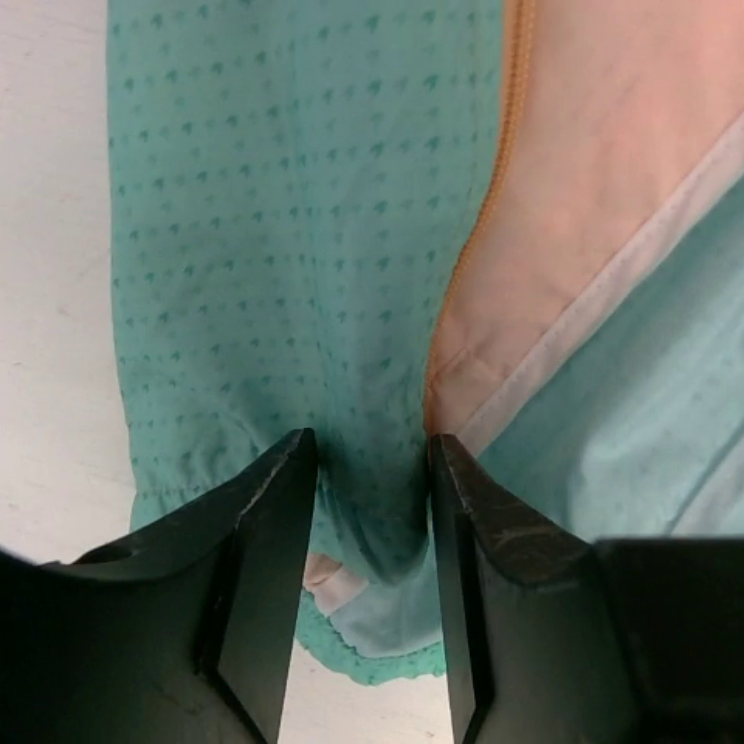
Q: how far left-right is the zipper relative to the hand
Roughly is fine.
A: Maybe 1 inch to the right.
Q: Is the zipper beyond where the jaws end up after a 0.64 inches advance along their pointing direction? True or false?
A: true
